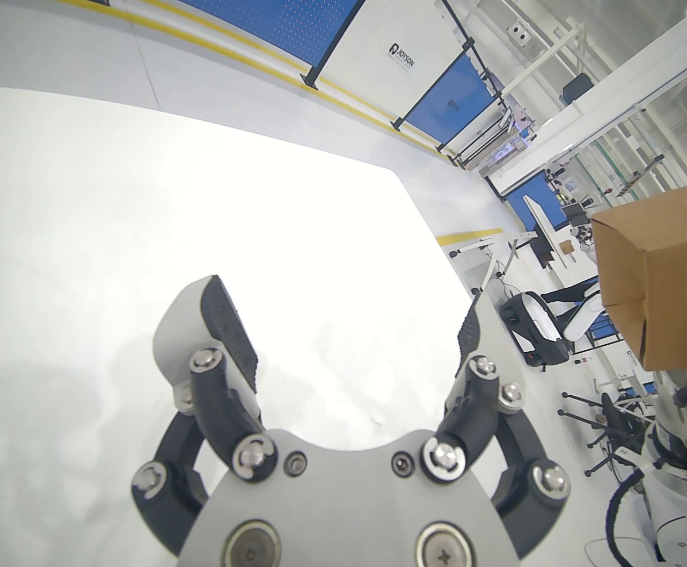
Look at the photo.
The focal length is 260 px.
Depth to pixel (263, 241), please.
31 centimeters, roughly.
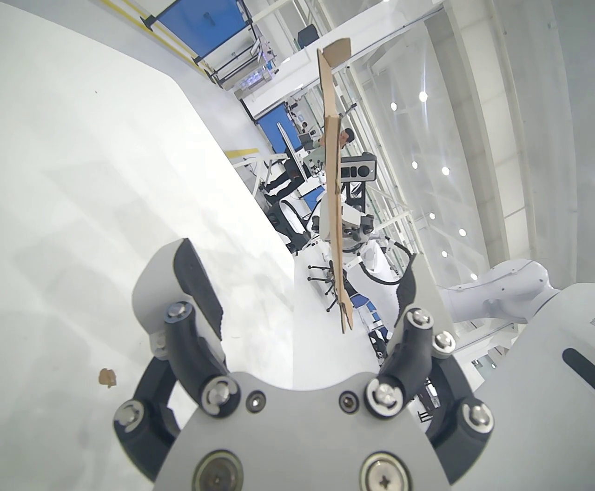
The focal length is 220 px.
Depth to pixel (212, 30), please.
289 centimeters, roughly.
